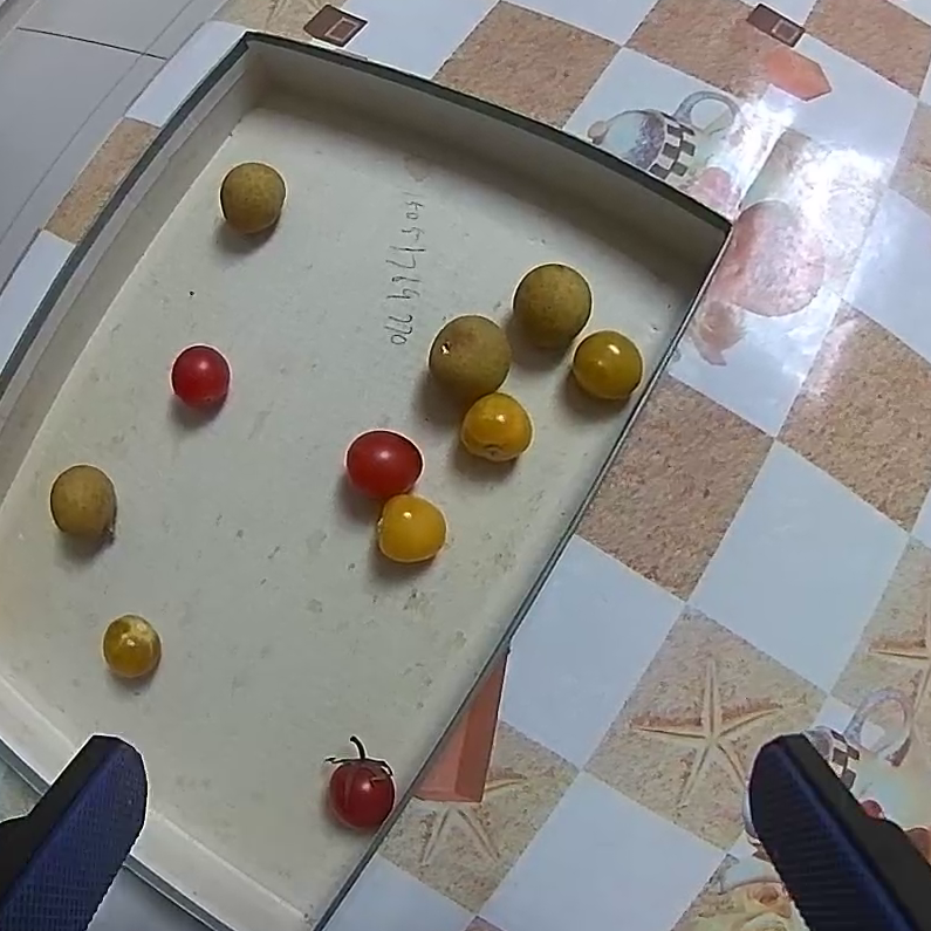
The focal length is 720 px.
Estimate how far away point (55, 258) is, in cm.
27.0
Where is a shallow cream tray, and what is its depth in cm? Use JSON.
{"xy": [331, 88], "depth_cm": 25.0}
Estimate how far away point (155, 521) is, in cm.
25.3
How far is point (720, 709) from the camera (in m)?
0.228
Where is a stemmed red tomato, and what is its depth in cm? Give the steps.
Position in the image: (357, 794)
Opposite edges: (330, 767), (389, 814)
Size in pixels = sqrt((389 - 330)^2 + (814 - 767)^2) = 75 px
Real size ≈ 2.5 cm
Depth = focal length * real size / size in pixels = 720 * 2.5 / 75 = 24.0 cm
